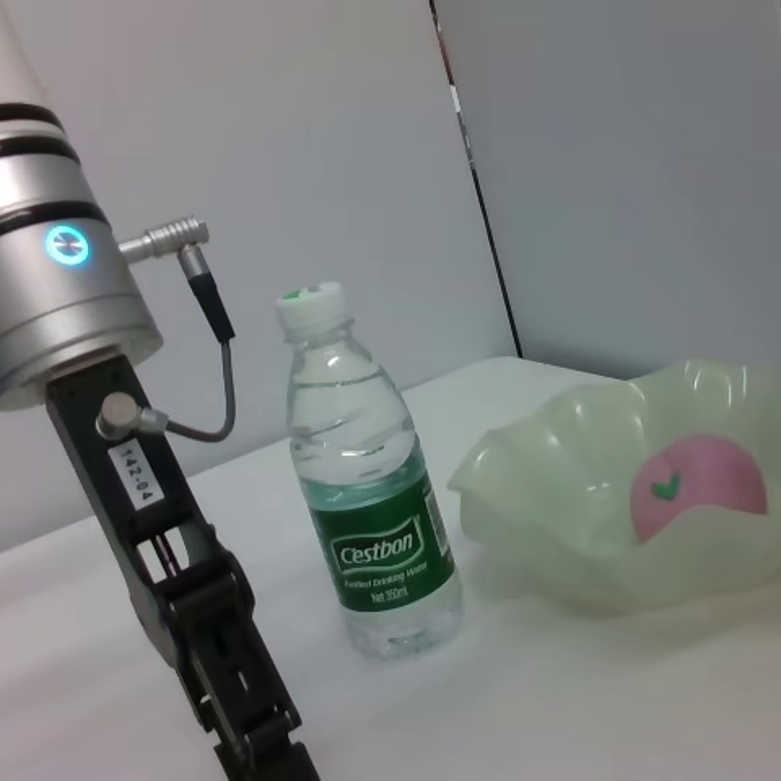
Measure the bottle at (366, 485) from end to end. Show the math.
True size ≈ 17.8 cm
Edge pixels: (307, 288), (416, 651)
Apparent size = √((416 - 307)² + (651 - 288)²) = 379 px
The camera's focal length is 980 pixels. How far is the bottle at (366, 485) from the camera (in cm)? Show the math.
Distance = focal length · true size / apparent size = 980 · 17.8 / 379 = 46.0 cm
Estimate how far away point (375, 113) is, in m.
0.858
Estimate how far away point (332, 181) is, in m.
0.854
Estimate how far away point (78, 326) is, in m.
0.314
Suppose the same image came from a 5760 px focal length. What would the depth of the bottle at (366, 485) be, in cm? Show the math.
Distance = focal length · true size / apparent size = 5760 · 17.8 / 379 = 270.5 cm
